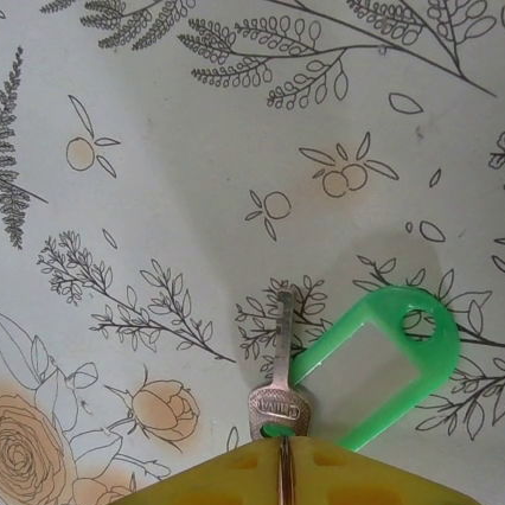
[request] If a robot told to pick up whichever of the small metal key located at (x=280, y=397) or the bright green tag located at (x=378, y=368) is on the left grabbed the wrong one, which did it grab?
[reply] the bright green tag
[request] If the image were rotated 180 degrees, which side of the small metal key located at (x=280, y=397) would the bright green tag located at (x=378, y=368) be on, right or left?
[reply] left
